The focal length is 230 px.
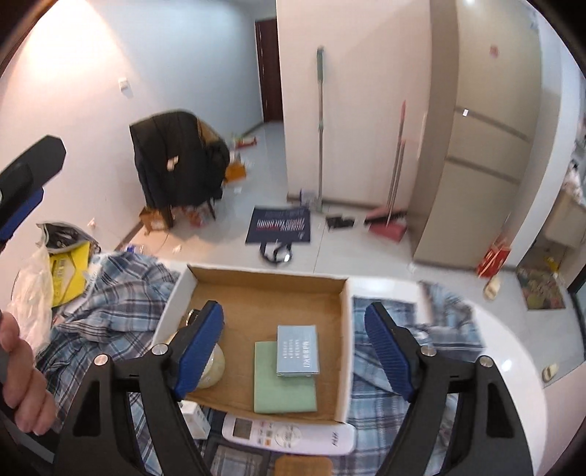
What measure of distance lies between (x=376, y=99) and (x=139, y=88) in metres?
1.900

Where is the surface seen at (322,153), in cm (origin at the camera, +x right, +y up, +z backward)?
(19.9, 60.6, -141.6)

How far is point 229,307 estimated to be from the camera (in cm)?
30.8

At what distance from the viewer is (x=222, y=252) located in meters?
1.437

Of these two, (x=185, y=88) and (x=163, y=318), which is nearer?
(x=163, y=318)

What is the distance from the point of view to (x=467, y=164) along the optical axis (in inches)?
30.51

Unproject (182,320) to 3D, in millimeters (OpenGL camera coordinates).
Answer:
(-162, -111, -290)

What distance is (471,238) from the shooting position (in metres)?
1.024

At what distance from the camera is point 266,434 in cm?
17.6

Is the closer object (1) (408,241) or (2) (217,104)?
(1) (408,241)

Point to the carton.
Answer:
[342,329]

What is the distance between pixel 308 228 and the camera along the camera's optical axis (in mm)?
1560

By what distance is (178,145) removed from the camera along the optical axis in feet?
3.689

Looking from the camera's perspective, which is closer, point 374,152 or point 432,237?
point 432,237

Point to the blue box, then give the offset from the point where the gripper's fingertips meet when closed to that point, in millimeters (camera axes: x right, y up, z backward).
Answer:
(297,350), offset (5, -85, -110)

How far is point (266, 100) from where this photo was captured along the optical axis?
11.482 ft

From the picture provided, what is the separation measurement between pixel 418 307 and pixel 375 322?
25.8 cm

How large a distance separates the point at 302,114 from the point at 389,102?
22.32 inches

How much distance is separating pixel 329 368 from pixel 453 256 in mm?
1335
